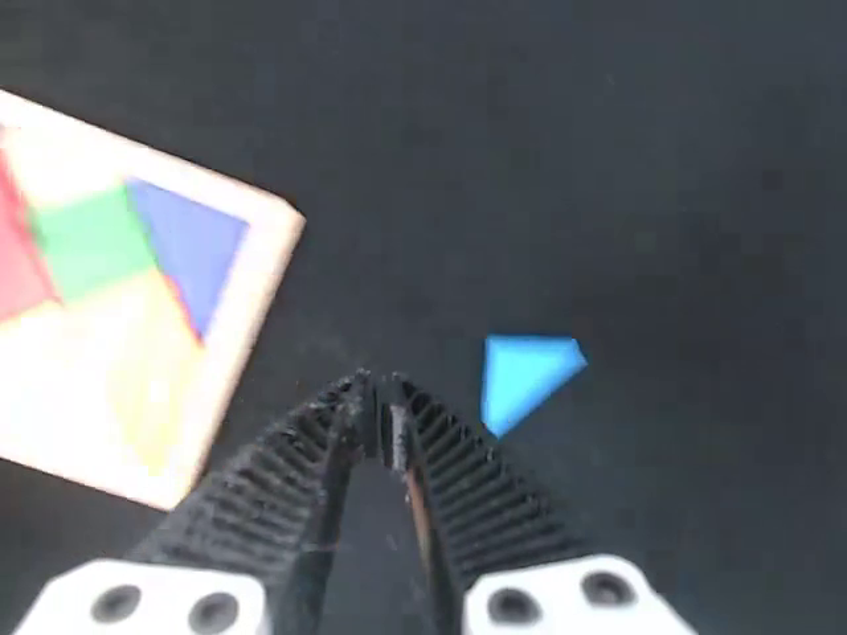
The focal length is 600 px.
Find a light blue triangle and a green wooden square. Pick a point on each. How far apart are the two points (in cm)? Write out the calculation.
Light blue triangle: at (527, 367), depth ~ 22.7 cm
Green wooden square: at (93, 238), depth ~ 21.0 cm
Gap across the image ~ 16.1 cm
Depth gap = 22.7 - 21.0 = 1.7 cm
Total distance = sqrt(gap across the image**2 + depth gap**2) = sqrt(16.1**2 + 1.7**2) = 16.2 cm
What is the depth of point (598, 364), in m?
0.239
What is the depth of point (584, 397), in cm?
23.9
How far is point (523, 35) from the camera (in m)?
0.225
